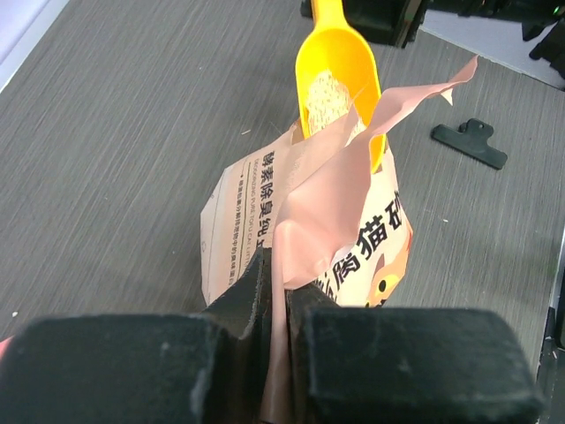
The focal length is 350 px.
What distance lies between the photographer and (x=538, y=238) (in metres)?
0.438

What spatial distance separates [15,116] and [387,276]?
444 mm

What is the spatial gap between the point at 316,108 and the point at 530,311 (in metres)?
0.373

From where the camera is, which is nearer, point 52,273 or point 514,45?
point 52,273

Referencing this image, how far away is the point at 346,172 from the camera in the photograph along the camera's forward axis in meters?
0.128

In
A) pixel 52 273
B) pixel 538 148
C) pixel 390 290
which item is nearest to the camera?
pixel 390 290

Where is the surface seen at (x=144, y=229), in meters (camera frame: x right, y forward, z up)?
(-0.155, 0.385, -0.017)

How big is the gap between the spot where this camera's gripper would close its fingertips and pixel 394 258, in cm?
15.2

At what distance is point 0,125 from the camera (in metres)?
0.394

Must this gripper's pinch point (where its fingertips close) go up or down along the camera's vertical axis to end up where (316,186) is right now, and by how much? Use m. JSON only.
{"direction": "up", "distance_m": 0.028}

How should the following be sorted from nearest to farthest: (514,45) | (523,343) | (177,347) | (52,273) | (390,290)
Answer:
(177,347), (390,290), (52,273), (523,343), (514,45)

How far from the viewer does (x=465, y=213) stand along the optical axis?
1.424ft

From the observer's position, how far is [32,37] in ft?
1.397

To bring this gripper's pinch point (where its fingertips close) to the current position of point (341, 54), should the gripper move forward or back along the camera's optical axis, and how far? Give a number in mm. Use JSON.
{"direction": "forward", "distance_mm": 109}

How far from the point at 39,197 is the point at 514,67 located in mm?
649

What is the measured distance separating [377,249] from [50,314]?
334mm

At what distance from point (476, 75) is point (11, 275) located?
2.062ft

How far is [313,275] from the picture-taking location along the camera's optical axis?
11.0 cm

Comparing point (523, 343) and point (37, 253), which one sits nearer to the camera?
point (37, 253)

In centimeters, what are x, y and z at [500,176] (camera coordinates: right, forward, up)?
(28.6, 45.3, 5.0)

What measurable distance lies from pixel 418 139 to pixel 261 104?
0.686 ft

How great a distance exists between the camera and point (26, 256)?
364 mm

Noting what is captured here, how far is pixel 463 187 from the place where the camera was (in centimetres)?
44.2

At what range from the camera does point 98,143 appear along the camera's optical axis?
402 mm

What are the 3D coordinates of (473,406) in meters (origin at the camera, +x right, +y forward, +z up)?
(0.016, 0.029, -0.017)

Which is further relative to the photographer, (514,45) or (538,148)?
(514,45)

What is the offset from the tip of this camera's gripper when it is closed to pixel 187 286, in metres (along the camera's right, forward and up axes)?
(-0.101, 0.227, -0.061)
